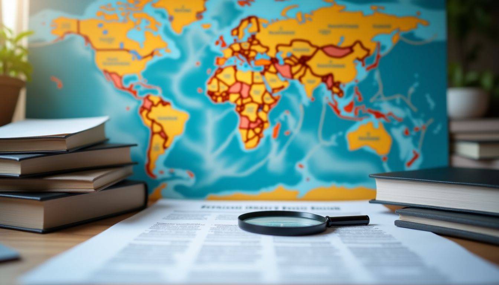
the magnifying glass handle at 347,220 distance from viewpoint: 47.3 centimeters
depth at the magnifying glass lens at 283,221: 46.6 centimeters
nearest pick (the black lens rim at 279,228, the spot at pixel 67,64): The black lens rim at 279,228
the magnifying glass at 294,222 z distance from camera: 46.2 centimeters
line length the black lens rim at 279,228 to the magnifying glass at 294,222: 3.7 centimeters
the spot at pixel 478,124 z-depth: 62.5 centimeters
